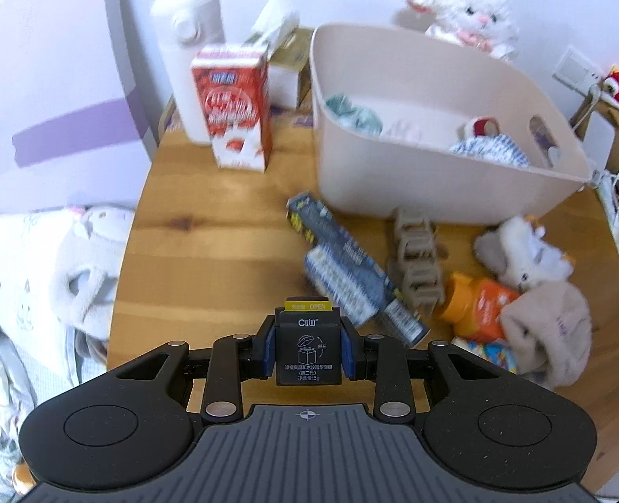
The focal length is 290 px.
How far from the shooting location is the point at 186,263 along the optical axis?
10.22 inches

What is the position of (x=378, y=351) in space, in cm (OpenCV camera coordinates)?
(2.4, 3.5, 9.6)

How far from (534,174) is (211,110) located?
283mm

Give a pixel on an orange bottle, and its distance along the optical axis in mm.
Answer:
(481, 310), 202 mm

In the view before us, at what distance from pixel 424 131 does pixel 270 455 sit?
39.0 centimetres

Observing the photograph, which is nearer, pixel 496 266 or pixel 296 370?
pixel 296 370

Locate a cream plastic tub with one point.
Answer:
(436, 180)

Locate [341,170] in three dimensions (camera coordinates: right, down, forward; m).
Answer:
(0.024, -0.062, 0.215)

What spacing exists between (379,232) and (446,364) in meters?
0.22

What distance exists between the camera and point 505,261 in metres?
0.24

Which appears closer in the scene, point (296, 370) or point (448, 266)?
point (296, 370)

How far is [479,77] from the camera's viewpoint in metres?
0.28

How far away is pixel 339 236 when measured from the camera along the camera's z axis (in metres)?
0.24

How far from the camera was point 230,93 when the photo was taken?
21.6 centimetres

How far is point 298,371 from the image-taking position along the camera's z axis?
4.65 inches

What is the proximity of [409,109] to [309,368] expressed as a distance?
36.4cm

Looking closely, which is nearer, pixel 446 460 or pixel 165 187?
pixel 446 460

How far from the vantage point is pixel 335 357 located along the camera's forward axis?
0.387 feet

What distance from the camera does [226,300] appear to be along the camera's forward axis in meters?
0.25

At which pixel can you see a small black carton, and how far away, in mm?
[308,356], 119 mm
